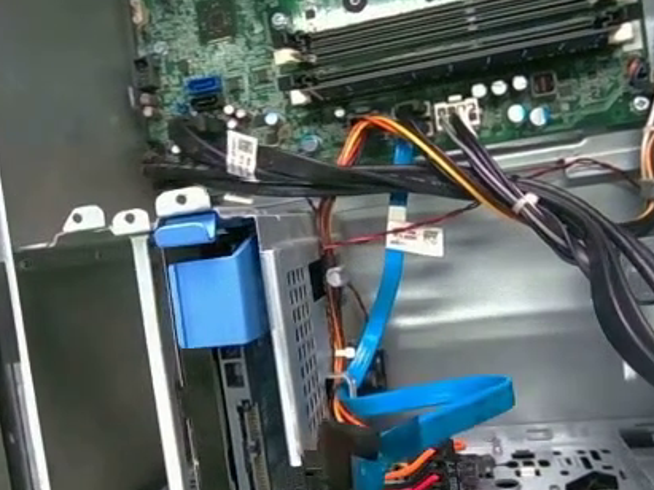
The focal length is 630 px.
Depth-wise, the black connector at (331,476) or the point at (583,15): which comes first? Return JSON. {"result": "black connector at (331,476)"}
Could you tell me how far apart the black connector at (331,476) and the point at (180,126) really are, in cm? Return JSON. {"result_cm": 19.4}
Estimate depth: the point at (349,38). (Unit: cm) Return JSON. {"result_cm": 31.0}
